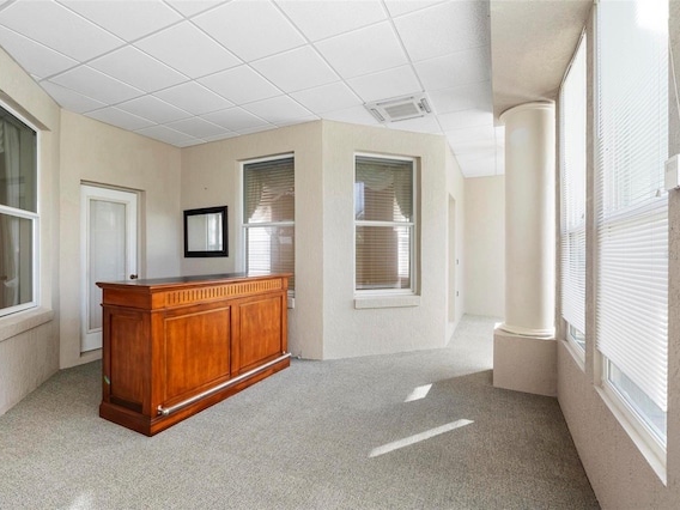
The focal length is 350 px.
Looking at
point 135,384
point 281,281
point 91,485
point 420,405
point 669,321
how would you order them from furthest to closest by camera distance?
point 281,281, point 420,405, point 135,384, point 91,485, point 669,321

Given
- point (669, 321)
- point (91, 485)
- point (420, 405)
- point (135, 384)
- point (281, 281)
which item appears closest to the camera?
point (669, 321)

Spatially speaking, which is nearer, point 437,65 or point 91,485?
point 91,485

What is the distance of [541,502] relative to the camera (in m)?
1.78

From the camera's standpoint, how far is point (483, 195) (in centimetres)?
710

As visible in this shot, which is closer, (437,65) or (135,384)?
(135,384)

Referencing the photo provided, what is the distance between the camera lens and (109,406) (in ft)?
8.27

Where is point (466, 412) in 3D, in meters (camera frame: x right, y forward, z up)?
(0.96, 2.75, -1.20)

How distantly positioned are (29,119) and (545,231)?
15.5 ft

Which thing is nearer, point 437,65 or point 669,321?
point 669,321

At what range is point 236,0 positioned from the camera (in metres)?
2.14

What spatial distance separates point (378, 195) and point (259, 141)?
1.66 metres

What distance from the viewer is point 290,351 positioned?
4219mm

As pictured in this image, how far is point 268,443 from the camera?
89.1 inches

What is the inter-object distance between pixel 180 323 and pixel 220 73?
6.93 feet

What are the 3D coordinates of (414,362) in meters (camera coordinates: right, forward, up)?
(0.83, 4.01, -1.20)

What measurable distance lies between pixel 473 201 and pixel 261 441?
623 centimetres

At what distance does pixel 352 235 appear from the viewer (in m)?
4.26

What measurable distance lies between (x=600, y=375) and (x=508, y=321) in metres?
1.55

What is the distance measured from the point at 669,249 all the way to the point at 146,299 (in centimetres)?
266

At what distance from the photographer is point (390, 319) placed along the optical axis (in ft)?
14.3

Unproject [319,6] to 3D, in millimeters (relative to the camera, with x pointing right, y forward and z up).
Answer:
(-136, 2219, 1560)

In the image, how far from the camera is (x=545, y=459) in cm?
214
